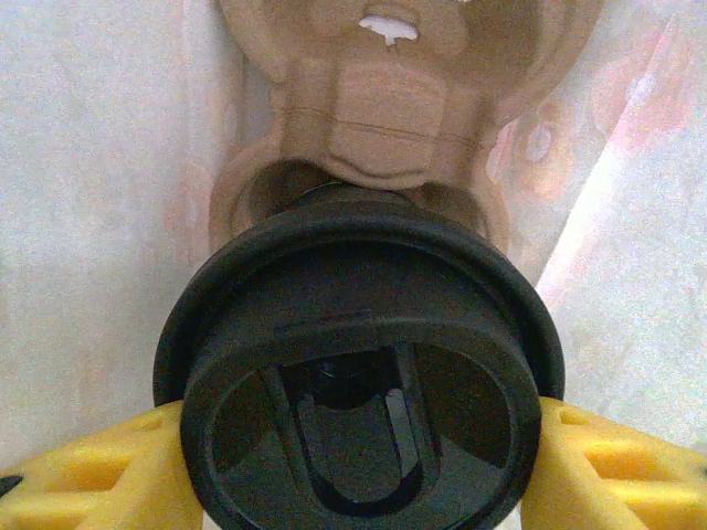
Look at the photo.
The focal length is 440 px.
Judging by depth only, is point (99, 293) nearer to the viewer than the takeout coffee near (359, 364)? Reply YES or NO.
NO

Let me know whether point (294, 353) is farther from the camera than 4 cm. Reply YES or NO.
YES

Can you tell how far point (615, 484) is from the camera? Use cm. Leave out the unit.
6.0

depth from camera for point (344, 267)
Use cm. Leave out the unit.
8.2

Need the camera-distance difference: point (108, 173) minus point (319, 178). Use cm. Leave out the unit.
2.4

What is the depth value of point (224, 336)? Use cm. Leave out the unit.
7.6

